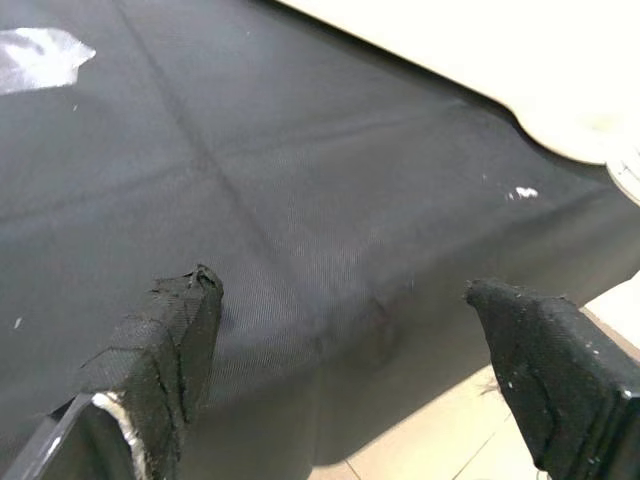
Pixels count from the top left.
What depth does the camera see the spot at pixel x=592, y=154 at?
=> approximately 198 millimetres
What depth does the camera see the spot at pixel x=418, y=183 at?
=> approximately 180 millimetres
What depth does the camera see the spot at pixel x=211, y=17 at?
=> approximately 258 millimetres
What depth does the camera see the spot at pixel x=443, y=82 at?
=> approximately 238 millimetres
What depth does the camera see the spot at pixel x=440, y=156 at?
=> approximately 195 millimetres
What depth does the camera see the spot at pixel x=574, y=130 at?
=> approximately 200 millimetres
